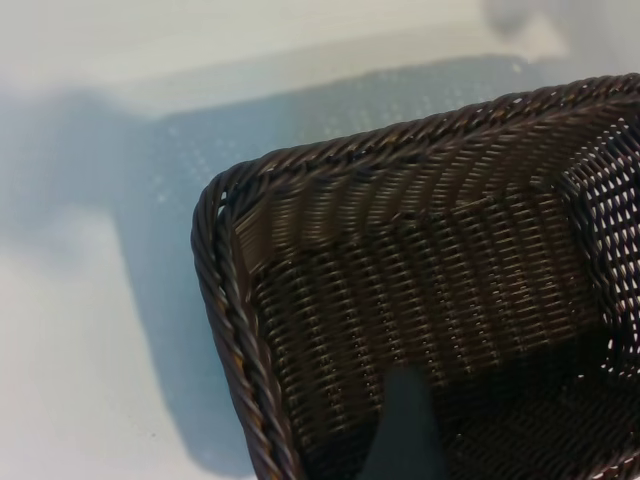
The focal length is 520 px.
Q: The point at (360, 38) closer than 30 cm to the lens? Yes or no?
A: Yes.
